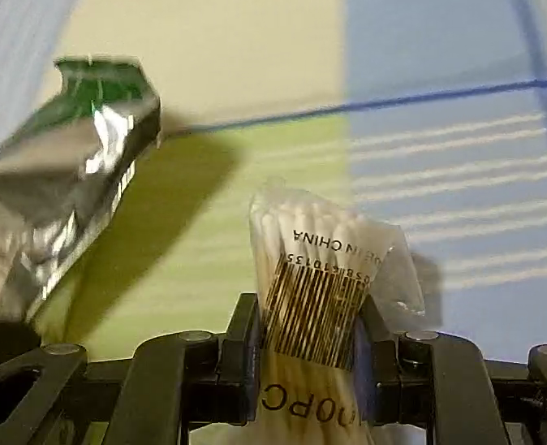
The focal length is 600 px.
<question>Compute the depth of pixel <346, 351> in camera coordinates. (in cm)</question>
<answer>13.0 cm</answer>
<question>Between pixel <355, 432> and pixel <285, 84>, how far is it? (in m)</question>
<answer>0.151 m</answer>
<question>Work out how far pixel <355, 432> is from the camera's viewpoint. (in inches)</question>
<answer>5.1 in</answer>
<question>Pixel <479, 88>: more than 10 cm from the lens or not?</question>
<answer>yes</answer>
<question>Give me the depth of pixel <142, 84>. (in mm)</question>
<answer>203 mm</answer>
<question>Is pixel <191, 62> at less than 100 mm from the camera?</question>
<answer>no</answer>
